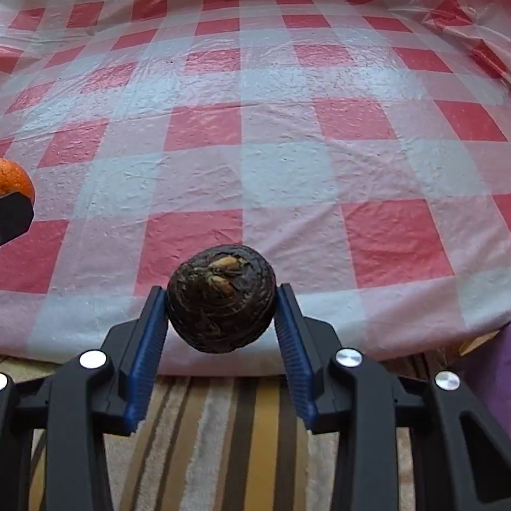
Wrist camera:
<question>For a two-finger grasp, how wide is the dark brown wrinkled round fruit?</question>
<answer>Roughly 0.037 metres.</answer>
<question>Please report the distance between the lens and the striped cloth.</question>
<answer>Close to 0.108 metres.</answer>
<question>Give the depth of the dark brown wrinkled round fruit relative to the camera.</question>
<answer>It's roughly 0.107 metres from the lens.</answer>
<question>The dark brown wrinkled round fruit at (221, 296) to the striped cloth at (224, 454), how far?</question>
<answer>Close to 0.067 metres.</answer>
